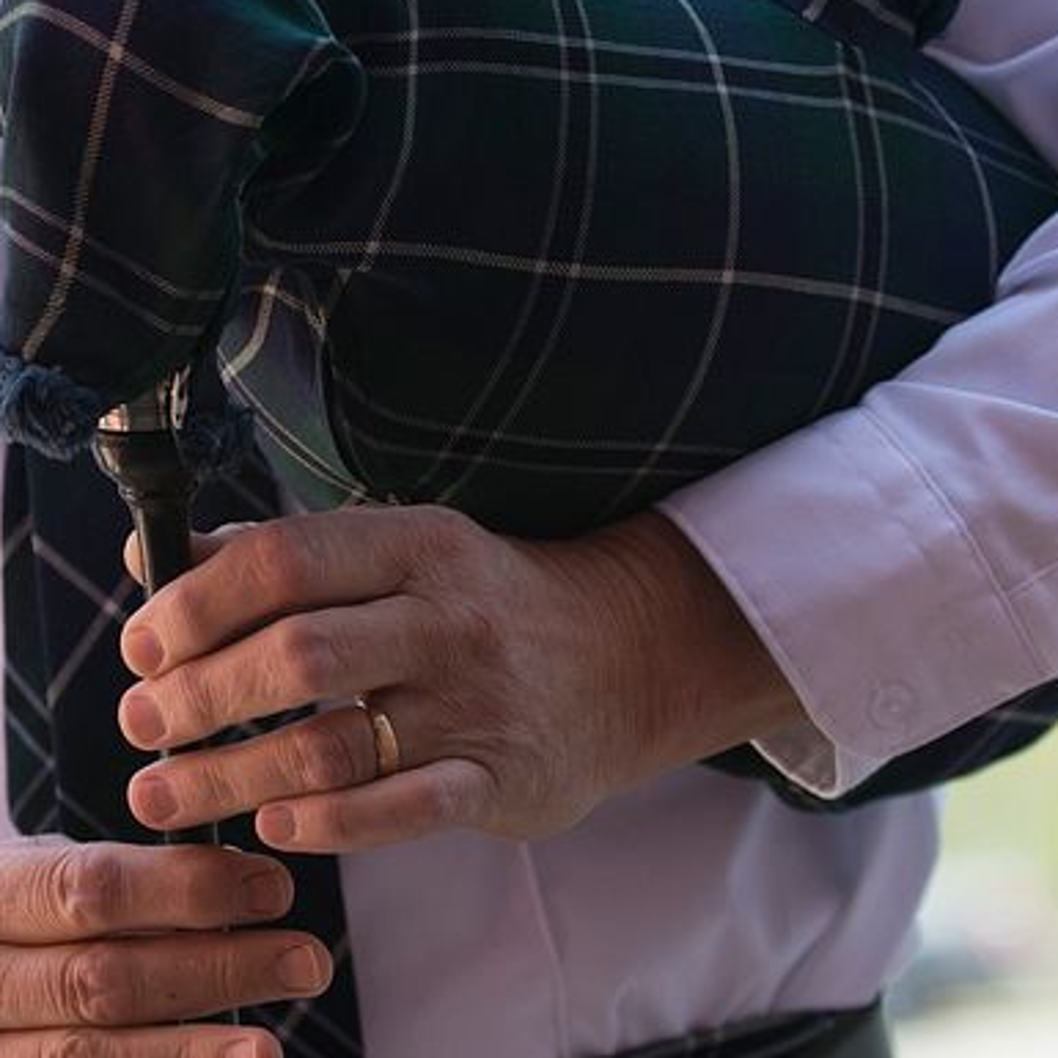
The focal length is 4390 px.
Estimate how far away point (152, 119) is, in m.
1.22
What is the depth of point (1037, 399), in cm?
141.1
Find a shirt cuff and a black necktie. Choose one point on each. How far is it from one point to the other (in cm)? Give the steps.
Shirt cuff: at (856, 597), depth ≈ 139.9 cm
Black necktie: at (100, 768), depth ≈ 150.3 cm
Offset in the image plane ≈ 25.2 cm
Depth offset = 150.3 - 139.9 = 10.4 cm
Total distance = √(offset in the image plane² + depth offset²) = √(25.2² + 10.4²) = 27.3 cm
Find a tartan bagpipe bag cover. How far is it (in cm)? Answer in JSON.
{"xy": [465, 149], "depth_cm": 129.3}
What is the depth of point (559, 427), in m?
1.36
